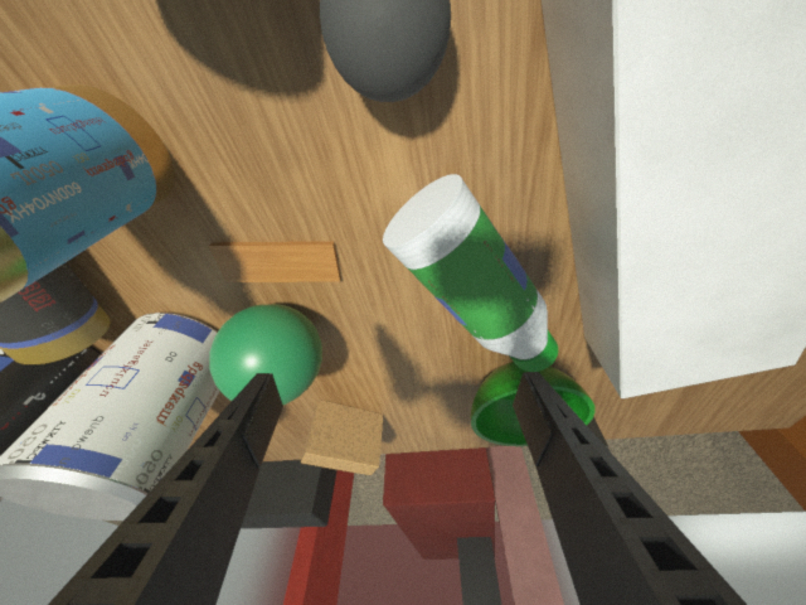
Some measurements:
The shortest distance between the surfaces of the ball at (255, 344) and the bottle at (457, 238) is 7.7 centimetres.
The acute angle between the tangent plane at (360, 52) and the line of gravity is 64°.
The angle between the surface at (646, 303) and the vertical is 90°.
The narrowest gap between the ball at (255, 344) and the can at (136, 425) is 2.0 centimetres.
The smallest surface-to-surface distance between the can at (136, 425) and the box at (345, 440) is 8.2 centimetres.
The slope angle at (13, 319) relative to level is 33°.
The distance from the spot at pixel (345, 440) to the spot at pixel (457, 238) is 22.2 centimetres.
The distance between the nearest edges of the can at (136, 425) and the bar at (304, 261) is 4.9 centimetres.
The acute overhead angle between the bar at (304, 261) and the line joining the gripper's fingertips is 2°.
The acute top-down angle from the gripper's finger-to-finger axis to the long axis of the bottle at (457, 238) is 50°.
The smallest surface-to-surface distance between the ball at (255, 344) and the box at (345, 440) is 7.3 centimetres.
